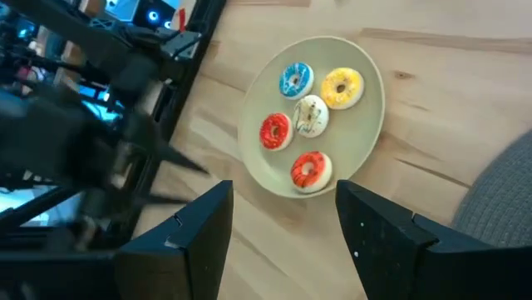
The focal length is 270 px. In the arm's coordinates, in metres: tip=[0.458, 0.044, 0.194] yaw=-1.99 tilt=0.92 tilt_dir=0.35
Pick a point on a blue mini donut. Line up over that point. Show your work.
Blue mini donut: at (296, 80)
Where the gripper would land: (418, 206)
Error right in the picture ~ -0.116 m
Error up in the picture ~ 0.160 m
Picture right, in the arm's axes = (cos(yaw), sin(yaw)) = (cos(-1.99), sin(-1.99)) = (-0.407, -0.913)
Picture up, in the arm's axes = (-sin(yaw), cos(yaw)) = (0.913, -0.407)
Move = error right * picture right + error up * picture up = -0.116 * (-0.407, -0.913) + 0.160 * (0.913, -0.407) = (0.193, 0.041) m
Goal = tip + move = (0.458, 0.044) + (0.193, 0.041) = (0.651, 0.085) m
Length of the move = sqrt(0.193**2 + 0.041**2) = 0.197 m
Lined up before moving (within 0.02 m)? 0.197 >= 0.02, so no
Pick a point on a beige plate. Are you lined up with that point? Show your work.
Beige plate: at (346, 142)
Where the gripper would land: (418, 206)
Error right in the picture ~ -0.063 m
Error up in the picture ~ 0.072 m
Picture right, in the arm's axes = (cos(yaw), sin(yaw)) = (cos(-1.99), sin(-1.99)) = (-0.407, -0.913)
Picture up, in the arm's axes = (-sin(yaw), cos(yaw)) = (0.913, -0.407)
Move = error right * picture right + error up * picture up = -0.063 * (-0.407, -0.913) + 0.072 * (0.913, -0.407) = (0.091, 0.028) m
Goal = tip + move = (0.458, 0.044) + (0.091, 0.028) = (0.549, 0.072) m
Length of the move = sqrt(0.091**2 + 0.028**2) = 0.095 m
Lined up (within 0.02 m)? 0.095 >= 0.02, so no
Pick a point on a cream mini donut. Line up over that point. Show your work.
Cream mini donut: at (311, 112)
Where the gripper would land: (418, 206)
Error right in the picture ~ -0.093 m
Error up in the picture ~ 0.108 m
Picture right, in the arm's axes = (cos(yaw), sin(yaw)) = (cos(-1.99), sin(-1.99)) = (-0.407, -0.913)
Picture up, in the arm's axes = (-sin(yaw), cos(yaw)) = (0.913, -0.407)
Move = error right * picture right + error up * picture up = -0.093 * (-0.407, -0.913) + 0.108 * (0.913, -0.407) = (0.136, 0.041) m
Goal = tip + move = (0.458, 0.044) + (0.136, 0.041) = (0.594, 0.085) m
Length of the move = sqrt(0.136**2 + 0.041**2) = 0.142 m
Lined up before moving (within 0.02 m)? 0.142 >= 0.02, so no
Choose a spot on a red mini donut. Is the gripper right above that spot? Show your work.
Red mini donut: at (276, 134)
Where the gripper would land: (418, 206)
Error right in the picture ~ -0.149 m
Error up in the picture ~ 0.094 m
Picture right, in the arm's axes = (cos(yaw), sin(yaw)) = (cos(-1.99), sin(-1.99)) = (-0.407, -0.913)
Picture up, in the arm's axes = (-sin(yaw), cos(yaw)) = (0.913, -0.407)
Move = error right * picture right + error up * picture up = -0.149 * (-0.407, -0.913) + 0.094 * (0.913, -0.407) = (0.146, 0.098) m
Goal = tip + move = (0.458, 0.044) + (0.146, 0.098) = (0.604, 0.142) m
Length of the move = sqrt(0.146**2 + 0.098**2) = 0.176 m
Lined up (within 0.02 m)? 0.176 >= 0.02, so no
